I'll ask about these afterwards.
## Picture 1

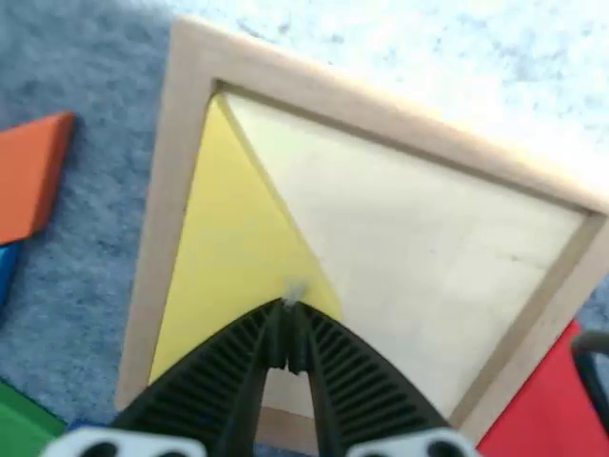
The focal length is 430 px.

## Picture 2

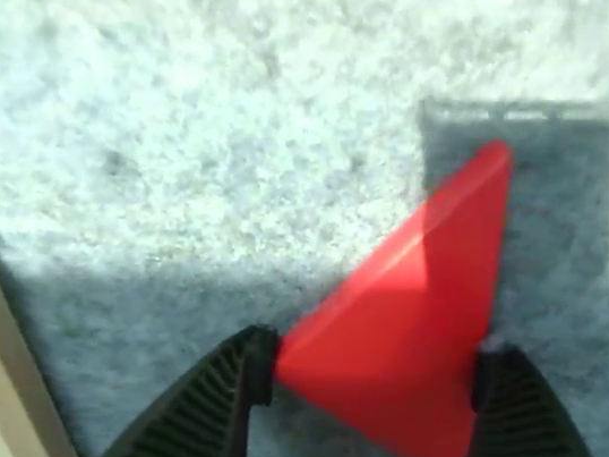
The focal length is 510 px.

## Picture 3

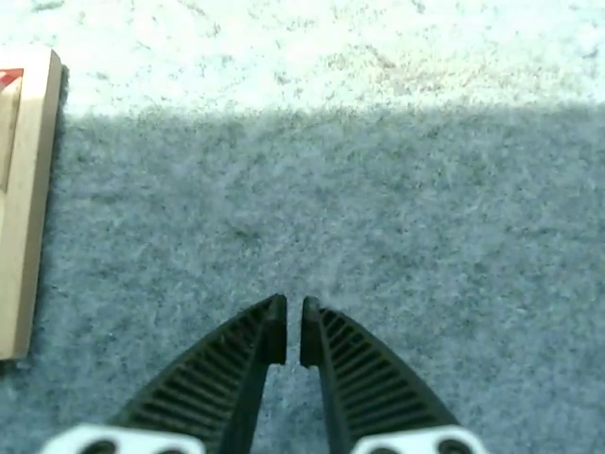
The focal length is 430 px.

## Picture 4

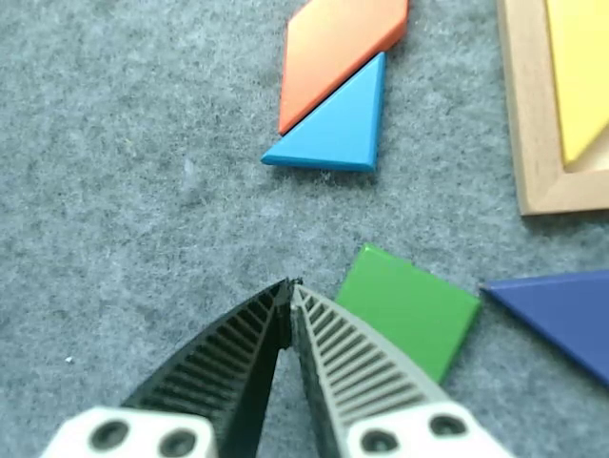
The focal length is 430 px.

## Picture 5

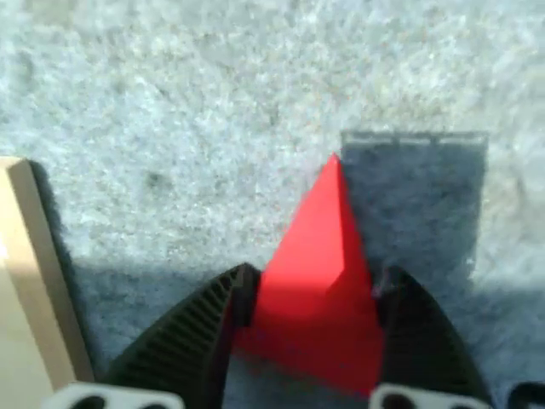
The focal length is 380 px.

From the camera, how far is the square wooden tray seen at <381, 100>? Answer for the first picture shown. The camera is 4 inches from the square wooden tray seen at <381, 100>.
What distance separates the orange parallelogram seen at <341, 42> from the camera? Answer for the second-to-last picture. 5 inches from the camera.
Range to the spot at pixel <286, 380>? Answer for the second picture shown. 4 inches or so.
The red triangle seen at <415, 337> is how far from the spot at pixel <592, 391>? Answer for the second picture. Roughly 2 inches in a straight line.
